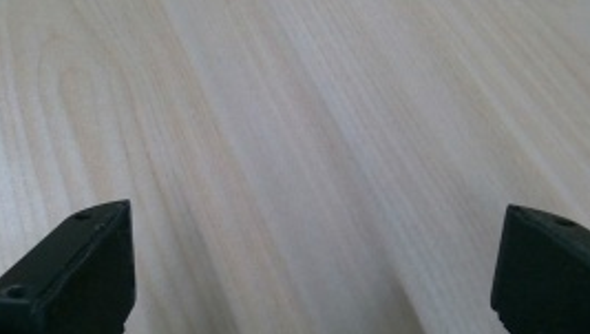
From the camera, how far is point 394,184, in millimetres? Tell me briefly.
Seen from the camera, point 394,184 lies at a depth of 138 millimetres.

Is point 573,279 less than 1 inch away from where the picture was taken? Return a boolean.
False

